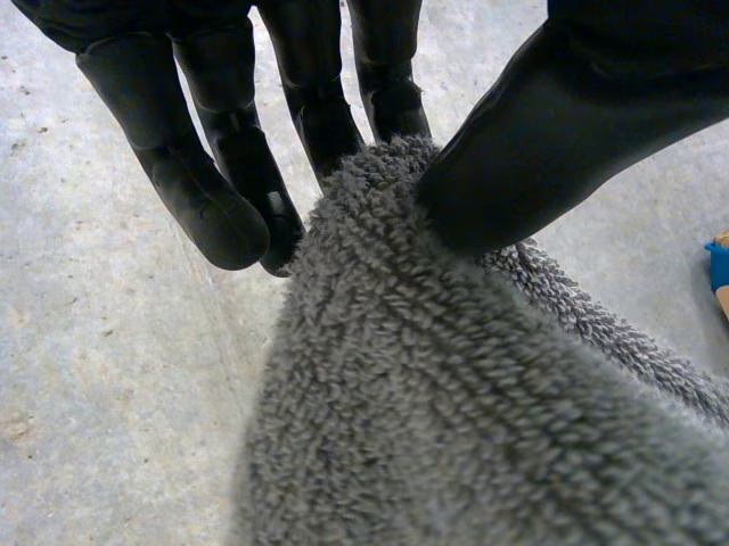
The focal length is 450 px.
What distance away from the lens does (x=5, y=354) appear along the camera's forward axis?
20.85 inches

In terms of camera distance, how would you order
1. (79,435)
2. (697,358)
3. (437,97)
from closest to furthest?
1. (79,435)
2. (437,97)
3. (697,358)

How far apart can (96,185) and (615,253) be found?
3.440ft

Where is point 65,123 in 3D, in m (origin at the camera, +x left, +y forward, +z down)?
(0.420, 0.620, -0.215)

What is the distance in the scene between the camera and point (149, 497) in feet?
1.807

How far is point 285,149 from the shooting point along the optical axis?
74.7 centimetres

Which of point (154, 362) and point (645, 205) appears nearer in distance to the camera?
point (154, 362)

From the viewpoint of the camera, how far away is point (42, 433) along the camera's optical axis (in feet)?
1.721

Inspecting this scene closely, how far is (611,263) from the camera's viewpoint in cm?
102.4

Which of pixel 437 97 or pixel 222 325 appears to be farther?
pixel 437 97

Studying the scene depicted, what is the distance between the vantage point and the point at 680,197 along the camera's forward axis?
117.8 centimetres

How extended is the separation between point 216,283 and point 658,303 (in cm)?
100.6

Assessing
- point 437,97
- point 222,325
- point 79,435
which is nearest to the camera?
point 79,435

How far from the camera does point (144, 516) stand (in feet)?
1.782

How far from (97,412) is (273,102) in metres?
0.539

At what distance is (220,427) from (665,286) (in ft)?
3.481

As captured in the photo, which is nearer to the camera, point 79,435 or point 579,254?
point 79,435

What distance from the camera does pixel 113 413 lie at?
0.559m

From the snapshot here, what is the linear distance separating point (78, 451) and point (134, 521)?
0.110 m

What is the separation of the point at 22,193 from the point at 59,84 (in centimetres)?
17.2

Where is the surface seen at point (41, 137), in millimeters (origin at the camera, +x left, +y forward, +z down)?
(442, 604, -191)

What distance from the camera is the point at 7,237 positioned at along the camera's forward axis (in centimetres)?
56.1

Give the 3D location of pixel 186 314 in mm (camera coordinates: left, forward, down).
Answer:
(252, 626, 53)
